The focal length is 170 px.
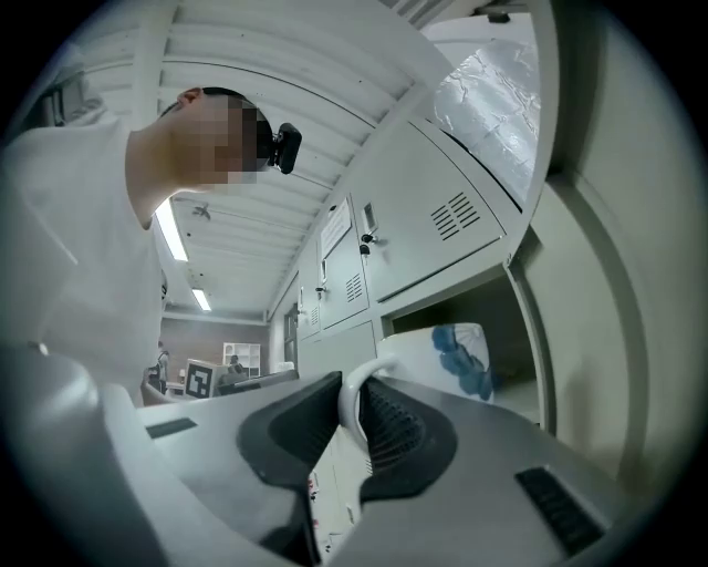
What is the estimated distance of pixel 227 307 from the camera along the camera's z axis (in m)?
3.999

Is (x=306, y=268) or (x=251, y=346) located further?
(x=251, y=346)

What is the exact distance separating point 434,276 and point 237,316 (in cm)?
526.9

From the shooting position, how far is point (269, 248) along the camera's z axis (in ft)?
7.488

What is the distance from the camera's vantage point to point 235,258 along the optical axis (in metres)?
2.321

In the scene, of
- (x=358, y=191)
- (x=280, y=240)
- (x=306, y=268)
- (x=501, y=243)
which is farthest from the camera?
(x=280, y=240)

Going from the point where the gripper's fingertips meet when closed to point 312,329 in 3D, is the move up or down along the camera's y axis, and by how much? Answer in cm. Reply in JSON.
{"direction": "down", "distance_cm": 11.6}

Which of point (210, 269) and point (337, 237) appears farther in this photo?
point (210, 269)

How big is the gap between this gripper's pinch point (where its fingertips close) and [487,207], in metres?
0.268

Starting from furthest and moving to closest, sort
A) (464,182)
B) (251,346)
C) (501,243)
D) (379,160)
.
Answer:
(251,346)
(379,160)
(464,182)
(501,243)

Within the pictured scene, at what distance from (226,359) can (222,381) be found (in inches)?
192.42

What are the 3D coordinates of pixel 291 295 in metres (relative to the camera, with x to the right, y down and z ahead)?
(-1.214, 0.142, 3.123)

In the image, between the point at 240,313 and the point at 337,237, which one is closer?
the point at 337,237

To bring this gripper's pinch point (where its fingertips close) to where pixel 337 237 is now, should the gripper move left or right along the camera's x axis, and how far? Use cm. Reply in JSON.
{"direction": "left", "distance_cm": 4.9}

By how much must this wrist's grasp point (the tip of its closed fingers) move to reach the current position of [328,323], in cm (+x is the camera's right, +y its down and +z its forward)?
(-8.0, 6.7, 43.8)

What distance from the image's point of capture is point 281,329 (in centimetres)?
399.4

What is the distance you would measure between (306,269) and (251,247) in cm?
192.5

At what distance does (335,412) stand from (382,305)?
0.880ft

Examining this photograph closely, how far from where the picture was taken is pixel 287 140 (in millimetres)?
316

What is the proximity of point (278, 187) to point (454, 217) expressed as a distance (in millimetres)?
1787

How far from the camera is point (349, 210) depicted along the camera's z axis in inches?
20.65

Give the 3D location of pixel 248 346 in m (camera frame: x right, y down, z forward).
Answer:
(-2.911, 1.602, 4.024)

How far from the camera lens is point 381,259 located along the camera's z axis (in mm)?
357

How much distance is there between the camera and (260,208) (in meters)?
1.647

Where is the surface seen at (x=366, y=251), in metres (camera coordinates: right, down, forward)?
(0.027, -0.078, 0.356)

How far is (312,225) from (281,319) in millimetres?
2967

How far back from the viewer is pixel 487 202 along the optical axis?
18.6cm
